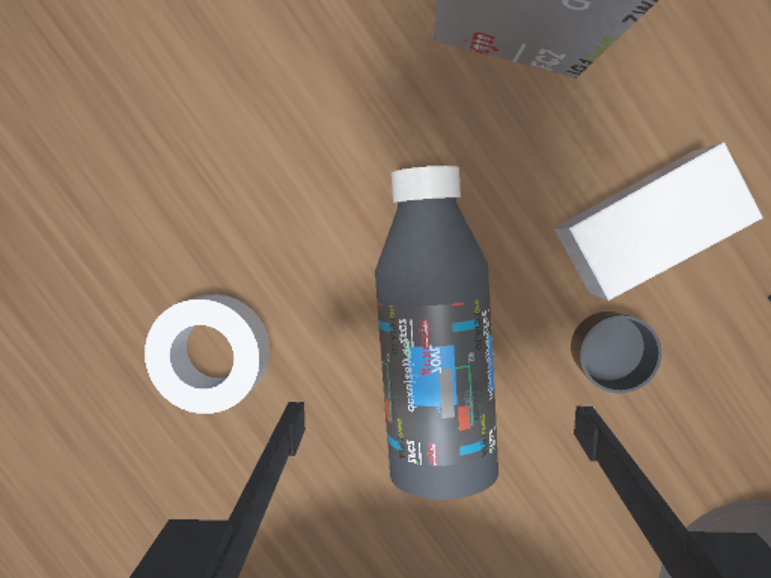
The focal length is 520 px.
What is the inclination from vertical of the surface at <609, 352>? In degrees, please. 90
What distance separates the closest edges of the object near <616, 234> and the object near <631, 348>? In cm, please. 1.0
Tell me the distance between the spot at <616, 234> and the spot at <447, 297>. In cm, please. 8.1
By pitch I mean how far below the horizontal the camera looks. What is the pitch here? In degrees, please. 83
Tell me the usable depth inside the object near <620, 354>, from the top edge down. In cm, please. 1.4
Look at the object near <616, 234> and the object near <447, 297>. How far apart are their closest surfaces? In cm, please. 3.8
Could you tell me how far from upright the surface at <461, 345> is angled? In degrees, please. 66
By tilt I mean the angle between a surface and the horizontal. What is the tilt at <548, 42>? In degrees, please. 90
